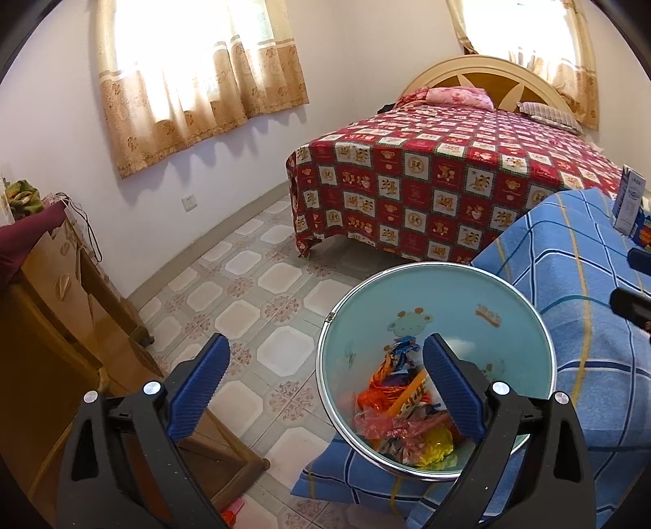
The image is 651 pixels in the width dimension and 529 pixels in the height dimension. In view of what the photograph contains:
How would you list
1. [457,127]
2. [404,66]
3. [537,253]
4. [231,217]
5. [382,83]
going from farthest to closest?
1. [382,83]
2. [404,66]
3. [231,217]
4. [457,127]
5. [537,253]

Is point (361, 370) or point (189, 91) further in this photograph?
point (189, 91)

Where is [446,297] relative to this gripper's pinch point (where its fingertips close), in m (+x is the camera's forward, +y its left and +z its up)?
(0.149, -0.147, -0.001)

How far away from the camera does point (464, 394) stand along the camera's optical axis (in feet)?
0.23

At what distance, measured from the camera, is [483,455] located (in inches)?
1.56

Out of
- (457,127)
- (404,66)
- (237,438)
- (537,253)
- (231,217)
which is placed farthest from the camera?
(404,66)

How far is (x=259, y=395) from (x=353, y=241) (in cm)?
89.3

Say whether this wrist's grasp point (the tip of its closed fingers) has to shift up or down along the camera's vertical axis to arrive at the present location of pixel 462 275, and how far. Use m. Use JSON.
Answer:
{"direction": "up", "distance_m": 0.026}

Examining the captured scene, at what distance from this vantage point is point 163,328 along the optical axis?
3.520 feet

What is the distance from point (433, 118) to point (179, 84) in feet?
4.60

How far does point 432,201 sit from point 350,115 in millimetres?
2214

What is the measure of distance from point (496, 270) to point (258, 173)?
1.73 meters

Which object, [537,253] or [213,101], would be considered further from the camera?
[213,101]

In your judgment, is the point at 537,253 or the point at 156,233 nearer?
the point at 537,253

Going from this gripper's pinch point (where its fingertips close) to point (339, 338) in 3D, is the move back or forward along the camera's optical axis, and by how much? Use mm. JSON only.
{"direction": "forward", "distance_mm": 112}

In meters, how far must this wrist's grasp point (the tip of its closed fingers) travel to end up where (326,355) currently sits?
0.09

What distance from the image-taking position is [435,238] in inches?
31.59

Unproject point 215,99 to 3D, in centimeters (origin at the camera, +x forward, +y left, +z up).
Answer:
(116.5, 67.3, 102.8)

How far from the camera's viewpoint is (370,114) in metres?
2.43

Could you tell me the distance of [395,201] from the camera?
81.0cm

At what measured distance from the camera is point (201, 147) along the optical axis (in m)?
1.28

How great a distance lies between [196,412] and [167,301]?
1447 mm

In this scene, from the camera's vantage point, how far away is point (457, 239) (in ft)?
2.44

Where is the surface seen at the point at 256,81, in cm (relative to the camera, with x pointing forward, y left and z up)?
(129.6, 46.3, 125.4)

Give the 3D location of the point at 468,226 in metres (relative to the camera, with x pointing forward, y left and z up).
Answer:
(0.693, -0.451, 0.131)

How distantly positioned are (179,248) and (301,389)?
1.17 meters

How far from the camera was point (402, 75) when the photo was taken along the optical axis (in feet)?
6.38
